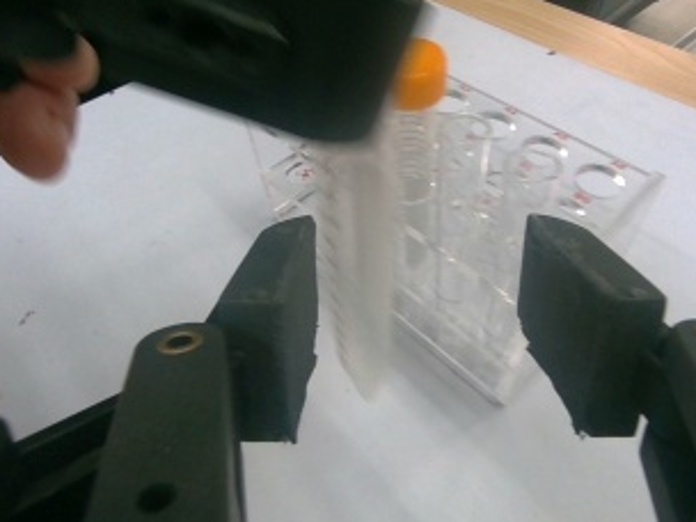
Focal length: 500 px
Report the point-to-point distance between point (x=239, y=172) and point (x=294, y=191). In m, please. Format: JSON
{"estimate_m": 0.054}
Is the distance from the camera to point (x=333, y=486) smaller than the distance from the camera to point (x=635, y=90)? Format: JSON
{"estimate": true}
Tell me by how much point (x=294, y=191) is farther from the camera than point (x=495, y=122). In m, please. Format: JSON
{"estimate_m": 0.065}
For this image, is point (x=239, y=172) less than 0.6 metres away from the camera? Format: JSON
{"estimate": true}
At what distance from the camera does point (x=587, y=218) appear? In m, please. Format: JSON
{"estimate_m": 0.162}
